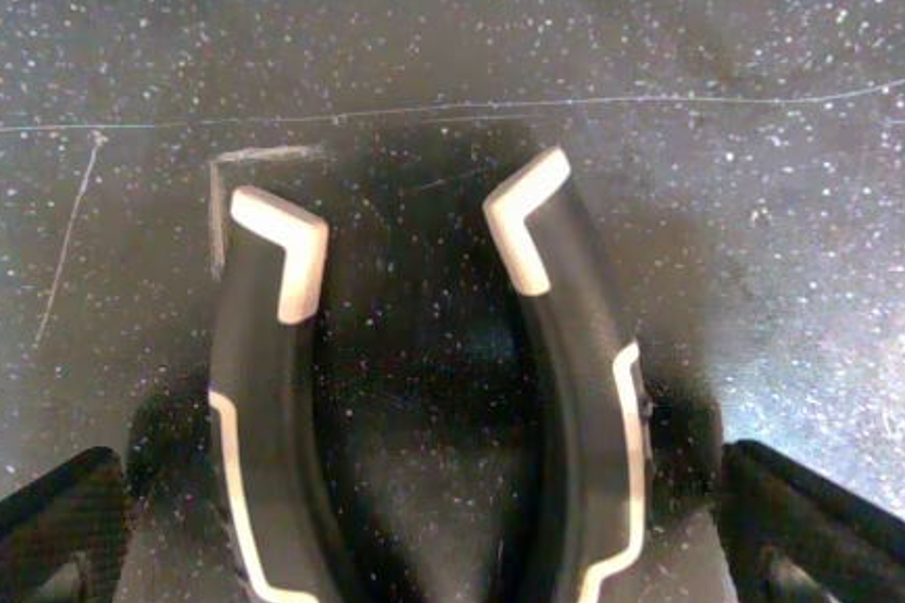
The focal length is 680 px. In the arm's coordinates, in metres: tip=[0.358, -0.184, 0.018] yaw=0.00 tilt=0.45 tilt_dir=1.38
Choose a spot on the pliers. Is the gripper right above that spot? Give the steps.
Pliers: pixel (265, 382)
Where the gripper would land: (408, 481)
Error right in the picture ≈ -0.019 m
Error up in the picture ≈ 0.018 m
Picture right, in the arm's axes = (cos(yaw), sin(yaw)) = (cos(0.00), sin(0.00)) = (1.000, 0.000)
Picture up, in the arm's axes = (-sin(yaw), cos(yaw)) = (0.000, 1.000)
Move = error right × picture right + error up × picture up = -0.019 × (1.000, 0.000) + 0.018 × (0.000, 1.000) = (-0.019, 0.018) m
New position = tip + move = (0.358, -0.184) + (-0.019, 0.018) = (0.339, -0.166) m
Length of the move = √((-0.019)² + 0.018²) = 0.026 m
Lined up (within 0.02 m)? 0.026 ≥ 0.02, so no
